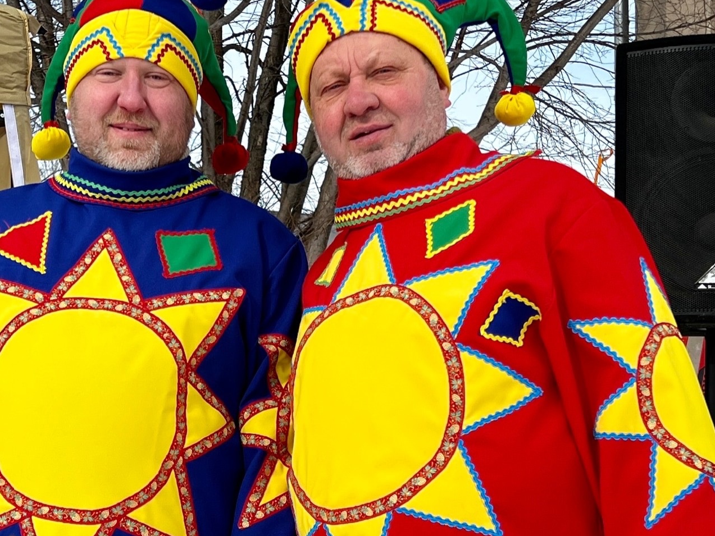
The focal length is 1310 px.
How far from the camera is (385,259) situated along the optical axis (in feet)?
6.34

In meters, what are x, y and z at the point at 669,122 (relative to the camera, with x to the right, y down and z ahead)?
(0.82, -0.38, 3.53)

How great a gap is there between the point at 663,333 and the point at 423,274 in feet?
1.10

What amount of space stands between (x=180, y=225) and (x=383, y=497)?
0.59 m

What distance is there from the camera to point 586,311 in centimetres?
181

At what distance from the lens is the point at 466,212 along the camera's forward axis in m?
1.92

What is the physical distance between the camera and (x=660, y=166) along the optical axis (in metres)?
3.52

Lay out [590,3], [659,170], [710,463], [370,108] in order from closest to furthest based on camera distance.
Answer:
[710,463], [370,108], [659,170], [590,3]

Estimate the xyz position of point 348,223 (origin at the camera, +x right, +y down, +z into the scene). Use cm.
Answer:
(-1, -7, 206)

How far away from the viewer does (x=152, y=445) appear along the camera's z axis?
192 centimetres

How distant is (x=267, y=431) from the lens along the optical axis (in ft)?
6.59

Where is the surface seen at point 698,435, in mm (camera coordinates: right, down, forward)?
(439, 217, 1735)

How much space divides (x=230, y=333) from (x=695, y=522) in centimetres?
74

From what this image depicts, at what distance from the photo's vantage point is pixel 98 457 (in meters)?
1.89

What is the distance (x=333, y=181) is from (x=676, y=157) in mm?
2659

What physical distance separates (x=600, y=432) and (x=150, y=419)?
647 mm

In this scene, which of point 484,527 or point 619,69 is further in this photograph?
point 619,69

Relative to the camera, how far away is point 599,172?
6.01 metres

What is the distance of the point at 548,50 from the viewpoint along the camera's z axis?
23.1 ft

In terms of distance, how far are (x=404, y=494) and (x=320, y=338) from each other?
27 centimetres

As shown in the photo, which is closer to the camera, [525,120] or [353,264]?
[353,264]

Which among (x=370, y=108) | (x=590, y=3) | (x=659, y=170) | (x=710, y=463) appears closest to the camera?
(x=710, y=463)

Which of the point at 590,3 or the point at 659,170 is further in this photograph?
the point at 590,3
